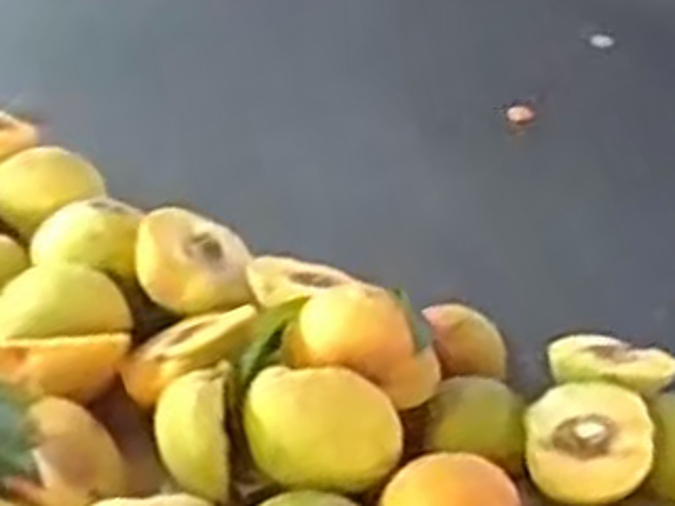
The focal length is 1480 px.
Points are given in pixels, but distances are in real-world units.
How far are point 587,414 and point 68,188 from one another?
0.305 meters

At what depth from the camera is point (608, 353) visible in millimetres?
681

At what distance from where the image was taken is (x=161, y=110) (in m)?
1.200

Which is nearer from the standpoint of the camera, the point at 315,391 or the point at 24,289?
the point at 315,391

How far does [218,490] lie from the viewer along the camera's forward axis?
2.017 ft

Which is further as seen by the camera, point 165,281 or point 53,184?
point 53,184

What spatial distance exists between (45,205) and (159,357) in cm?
15.4

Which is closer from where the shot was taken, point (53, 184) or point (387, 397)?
point (387, 397)

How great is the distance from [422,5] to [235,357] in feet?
1.609

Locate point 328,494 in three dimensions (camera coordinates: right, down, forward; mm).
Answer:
(-4, 98, 609)

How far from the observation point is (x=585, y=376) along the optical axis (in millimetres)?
661

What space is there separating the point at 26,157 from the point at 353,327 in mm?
247

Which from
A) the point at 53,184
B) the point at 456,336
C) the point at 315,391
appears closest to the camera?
the point at 315,391

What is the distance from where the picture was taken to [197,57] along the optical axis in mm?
1159

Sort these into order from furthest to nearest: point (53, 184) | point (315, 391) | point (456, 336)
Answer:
point (53, 184), point (456, 336), point (315, 391)

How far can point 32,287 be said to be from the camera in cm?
69.8

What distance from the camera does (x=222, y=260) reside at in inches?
28.70

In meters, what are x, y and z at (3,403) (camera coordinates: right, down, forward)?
(-0.136, 0.061, 0.609)

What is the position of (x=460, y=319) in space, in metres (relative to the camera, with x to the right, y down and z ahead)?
(0.057, 0.030, 0.680)

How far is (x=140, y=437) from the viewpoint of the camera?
67.1cm

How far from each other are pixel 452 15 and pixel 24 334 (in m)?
0.499

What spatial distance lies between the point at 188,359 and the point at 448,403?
0.118 meters

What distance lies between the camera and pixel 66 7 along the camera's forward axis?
1.234m
